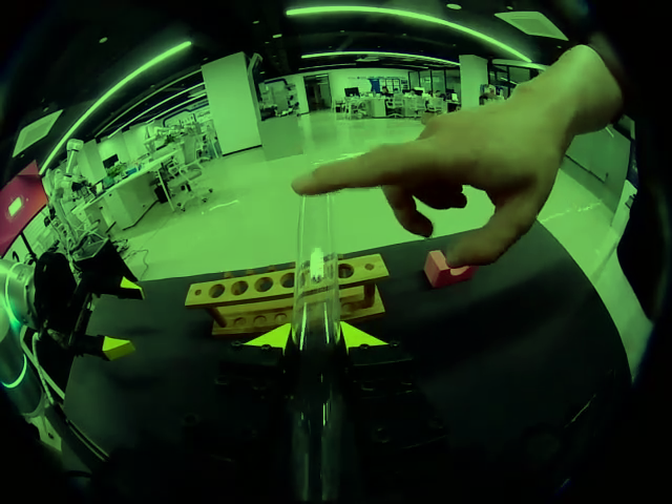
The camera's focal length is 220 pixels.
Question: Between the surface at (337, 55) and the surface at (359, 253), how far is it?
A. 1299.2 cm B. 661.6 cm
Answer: B.

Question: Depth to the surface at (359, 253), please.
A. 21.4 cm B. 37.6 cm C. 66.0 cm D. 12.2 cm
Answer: B.

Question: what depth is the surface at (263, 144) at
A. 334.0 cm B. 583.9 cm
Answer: A.

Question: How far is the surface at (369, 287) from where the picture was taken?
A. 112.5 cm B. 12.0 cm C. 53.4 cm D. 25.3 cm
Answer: D.

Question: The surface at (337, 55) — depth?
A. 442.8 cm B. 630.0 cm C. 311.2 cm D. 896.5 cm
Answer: A.

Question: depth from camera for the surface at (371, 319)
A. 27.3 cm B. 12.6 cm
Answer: A.

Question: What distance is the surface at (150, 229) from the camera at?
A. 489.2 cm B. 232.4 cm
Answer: B.

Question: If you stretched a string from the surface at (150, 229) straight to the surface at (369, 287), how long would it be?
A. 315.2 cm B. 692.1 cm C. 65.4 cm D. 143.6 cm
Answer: A.

